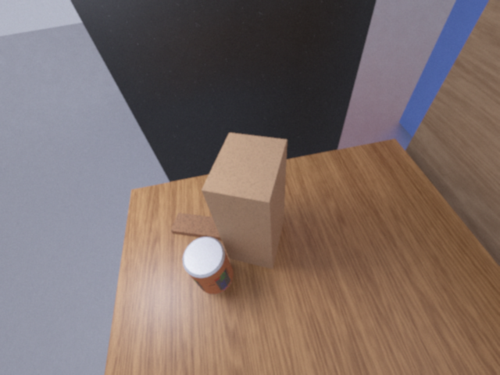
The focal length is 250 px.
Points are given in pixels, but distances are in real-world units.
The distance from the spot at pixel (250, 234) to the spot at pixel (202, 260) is 9.4 centimetres.
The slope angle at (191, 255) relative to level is 0°.
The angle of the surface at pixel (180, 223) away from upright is 90°.
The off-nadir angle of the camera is 38°.
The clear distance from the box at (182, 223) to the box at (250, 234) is 1.6 centimetres.
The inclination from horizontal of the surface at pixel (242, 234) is 90°.
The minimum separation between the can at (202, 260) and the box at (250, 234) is 0.8 centimetres.
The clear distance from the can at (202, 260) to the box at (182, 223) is 4.1 centimetres.
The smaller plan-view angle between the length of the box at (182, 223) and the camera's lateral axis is 11°.
